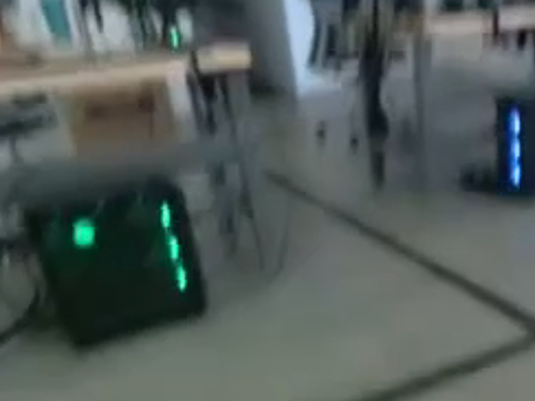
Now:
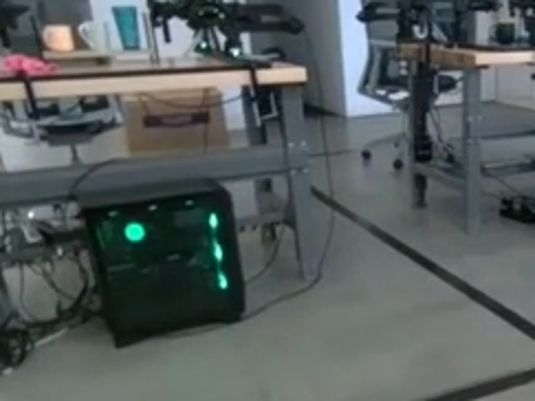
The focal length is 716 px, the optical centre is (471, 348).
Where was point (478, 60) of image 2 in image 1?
[428, 29]
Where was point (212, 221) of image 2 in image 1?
[165, 216]
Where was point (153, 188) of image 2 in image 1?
[99, 186]
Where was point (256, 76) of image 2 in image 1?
[198, 62]
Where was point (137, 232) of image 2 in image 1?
[86, 234]
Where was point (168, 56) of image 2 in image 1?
[103, 44]
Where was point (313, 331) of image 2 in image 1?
[280, 322]
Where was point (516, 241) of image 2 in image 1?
[479, 213]
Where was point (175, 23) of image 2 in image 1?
[106, 8]
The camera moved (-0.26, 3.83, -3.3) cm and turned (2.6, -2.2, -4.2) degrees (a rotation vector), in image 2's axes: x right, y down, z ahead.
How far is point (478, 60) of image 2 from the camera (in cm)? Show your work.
In image 1: (428, 29)
Lens distortion: small
Corrected for the turn = (428, 29) rotated by (-2.6, 2.2, 4.2) degrees = (478, 66)
Disparity in y = 66 − 60 = 6 px, too small to triangulate
Depth by eye ≈ 309.7 cm
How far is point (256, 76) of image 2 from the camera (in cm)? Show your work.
In image 1: (198, 62)
Lens distortion: small
Corrected for the turn = (198, 62) rotated by (-2.6, 2.2, 4.2) degrees = (253, 85)
Disparity in y = 85 − 76 = 9 px, too small to triangulate
Depth by eye ≈ 251.4 cm
